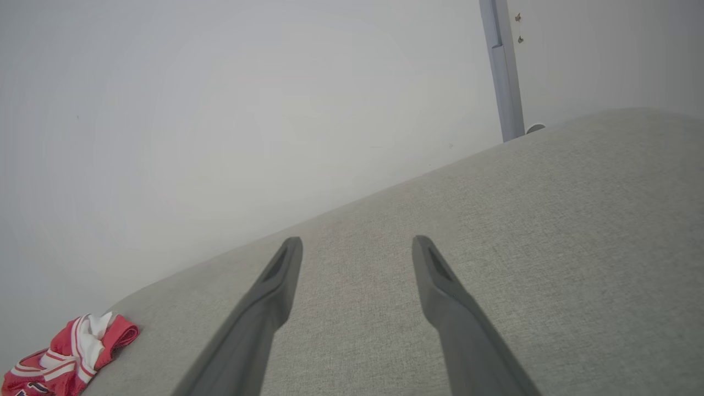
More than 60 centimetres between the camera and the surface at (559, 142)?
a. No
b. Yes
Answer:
a
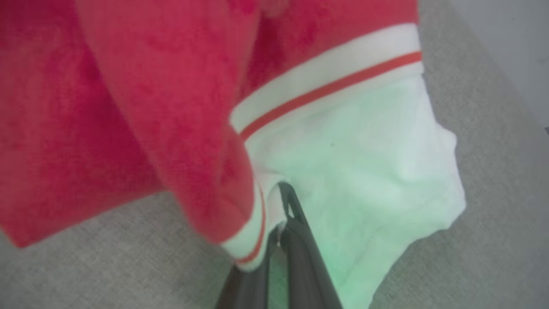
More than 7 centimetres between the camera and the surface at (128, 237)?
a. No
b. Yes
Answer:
b
